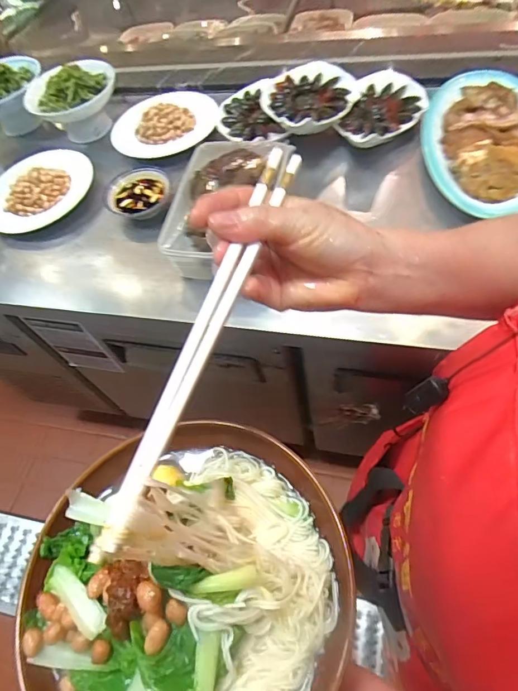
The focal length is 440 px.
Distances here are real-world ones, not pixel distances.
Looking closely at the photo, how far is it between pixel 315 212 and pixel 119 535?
0.200 m

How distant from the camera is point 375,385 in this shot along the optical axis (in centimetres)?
74.9

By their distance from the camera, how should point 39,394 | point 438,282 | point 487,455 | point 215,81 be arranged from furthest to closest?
1. point 39,394
2. point 215,81
3. point 438,282
4. point 487,455

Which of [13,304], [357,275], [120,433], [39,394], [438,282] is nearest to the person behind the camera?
[357,275]

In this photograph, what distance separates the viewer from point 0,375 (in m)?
1.123

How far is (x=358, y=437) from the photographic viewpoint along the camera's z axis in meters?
0.987

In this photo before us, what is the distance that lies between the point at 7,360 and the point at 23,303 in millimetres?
345

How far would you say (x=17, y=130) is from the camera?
3.064 ft

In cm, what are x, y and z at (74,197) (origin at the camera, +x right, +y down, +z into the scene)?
(-34.1, -27.3, 81.1)

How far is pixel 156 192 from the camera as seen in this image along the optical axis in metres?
0.791

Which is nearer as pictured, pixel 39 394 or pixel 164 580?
pixel 164 580

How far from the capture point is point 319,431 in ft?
3.399

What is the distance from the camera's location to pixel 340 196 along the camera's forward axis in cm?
81.5

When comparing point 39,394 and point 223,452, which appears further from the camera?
point 39,394

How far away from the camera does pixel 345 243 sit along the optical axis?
26.6 centimetres

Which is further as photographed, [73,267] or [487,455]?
[73,267]

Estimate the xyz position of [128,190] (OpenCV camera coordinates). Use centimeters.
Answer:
(-23.2, -27.5, 78.0)

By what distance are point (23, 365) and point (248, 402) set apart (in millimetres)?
542

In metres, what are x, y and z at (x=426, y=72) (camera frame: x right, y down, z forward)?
(0.302, -0.491, 0.790)

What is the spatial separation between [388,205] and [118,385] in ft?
2.314

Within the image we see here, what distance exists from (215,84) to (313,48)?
21.2cm

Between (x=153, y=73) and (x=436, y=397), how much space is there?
0.937m

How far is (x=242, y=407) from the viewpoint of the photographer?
935mm
